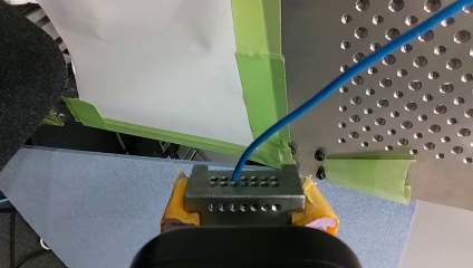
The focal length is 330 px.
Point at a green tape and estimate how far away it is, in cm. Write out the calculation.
Location: (375, 176)
Edges: (328, 180), (405, 181)
Span in the image = sqrt((405 - 328)^2 + (181 - 180)^2) = 77 px
Actual span ≈ 7.6 cm
Depth = focal length * actual span / span in the image = 330 * 7.6 / 77 = 32.6 cm
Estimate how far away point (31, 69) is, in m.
0.39
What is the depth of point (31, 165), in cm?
51.6
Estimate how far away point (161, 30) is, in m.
0.32
